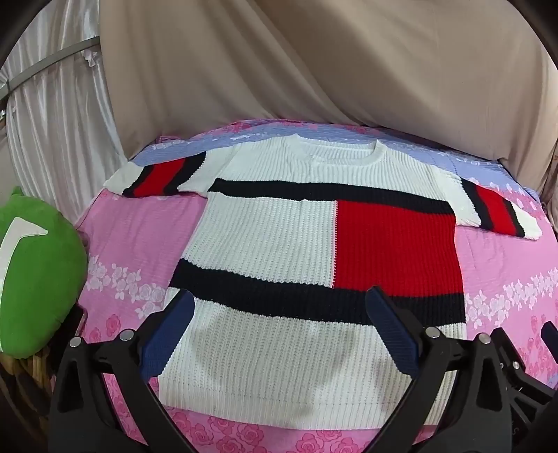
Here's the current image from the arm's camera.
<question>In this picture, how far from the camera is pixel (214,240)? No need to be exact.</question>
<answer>The z-distance from the camera to pixel (214,240) is 32 centimeters.</answer>
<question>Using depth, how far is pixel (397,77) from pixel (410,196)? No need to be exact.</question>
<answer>A string stretched from pixel (397,77) to pixel (410,196) would measure 33 centimeters.</answer>
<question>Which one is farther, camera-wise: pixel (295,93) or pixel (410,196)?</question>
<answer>When pixel (295,93) and pixel (410,196) are compared by camera distance, the farther is pixel (295,93).</answer>
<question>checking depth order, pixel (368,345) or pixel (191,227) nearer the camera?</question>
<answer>Pixel (368,345) and pixel (191,227) differ in depth, and the closer of them is pixel (368,345).</answer>
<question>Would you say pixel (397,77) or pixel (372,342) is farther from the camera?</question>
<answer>Of the pair pixel (397,77) and pixel (372,342), the one farther out is pixel (397,77).</answer>
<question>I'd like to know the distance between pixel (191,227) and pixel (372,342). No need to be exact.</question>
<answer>The Euclidean distance from pixel (191,227) to pixel (372,342) measures 33 centimeters.</answer>
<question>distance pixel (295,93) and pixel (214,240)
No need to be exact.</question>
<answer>Going straight from pixel (295,93) to pixel (214,240) covers 53 centimeters.</answer>
